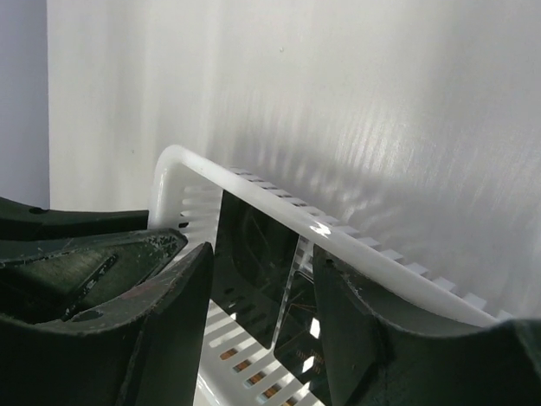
What's the depth of the upright card at x=254, y=272 in this frame?
18.6 cm.
farther from camera: point x=374, y=227 than point x=277, y=384?
Nope.
Is point x=376, y=182 nearer to the point the photo was taken from than the white slotted basket at x=341, y=239?
Nope.
